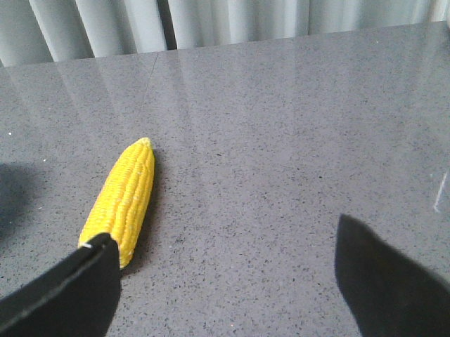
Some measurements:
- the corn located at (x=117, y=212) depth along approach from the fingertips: 17.4 cm.
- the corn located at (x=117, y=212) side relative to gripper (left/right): Left.
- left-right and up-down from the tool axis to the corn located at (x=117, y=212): Left: 9.8 cm, then down: 8.1 cm.
